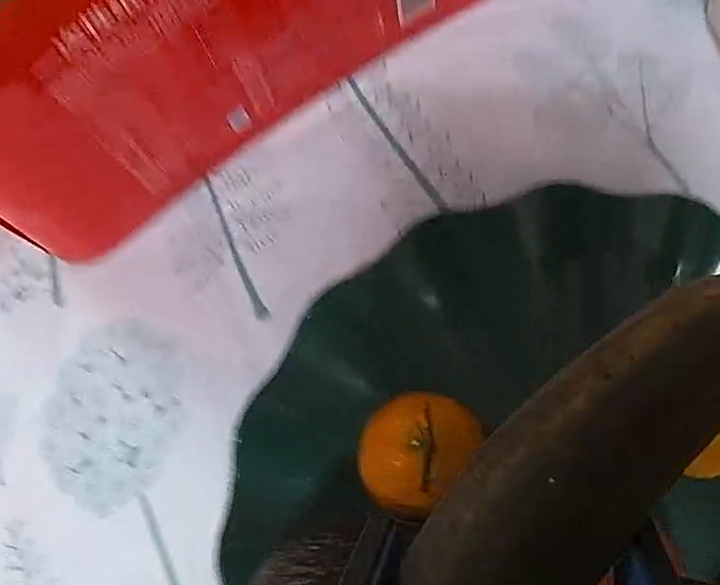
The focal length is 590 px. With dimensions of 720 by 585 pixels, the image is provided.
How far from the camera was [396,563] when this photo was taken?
0.099 meters

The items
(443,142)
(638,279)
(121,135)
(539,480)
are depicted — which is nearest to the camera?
(539,480)

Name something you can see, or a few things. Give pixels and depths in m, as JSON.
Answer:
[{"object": "table", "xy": [21, 461], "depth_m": 0.247}, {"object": "small orange", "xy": [410, 449], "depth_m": 0.160}, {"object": "banana", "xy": [551, 557], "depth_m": 0.084}]

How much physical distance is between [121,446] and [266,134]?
0.512 ft

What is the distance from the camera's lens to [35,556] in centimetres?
22.5

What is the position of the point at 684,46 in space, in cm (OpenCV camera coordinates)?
(15.2, -13.0, 24.6)

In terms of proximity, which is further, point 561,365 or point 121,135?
point 121,135

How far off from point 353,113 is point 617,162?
0.123m

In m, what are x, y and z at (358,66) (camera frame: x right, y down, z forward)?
(-0.005, -0.112, 0.279)

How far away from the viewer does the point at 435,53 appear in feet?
0.913

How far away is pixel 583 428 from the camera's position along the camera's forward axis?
0.298ft

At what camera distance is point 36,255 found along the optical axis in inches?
11.82

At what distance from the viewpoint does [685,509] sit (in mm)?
157

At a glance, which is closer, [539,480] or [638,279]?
[539,480]

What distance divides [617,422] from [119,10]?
0.646 feet

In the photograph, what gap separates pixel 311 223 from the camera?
251 mm

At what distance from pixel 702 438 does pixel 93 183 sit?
23.9 centimetres

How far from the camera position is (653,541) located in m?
0.088
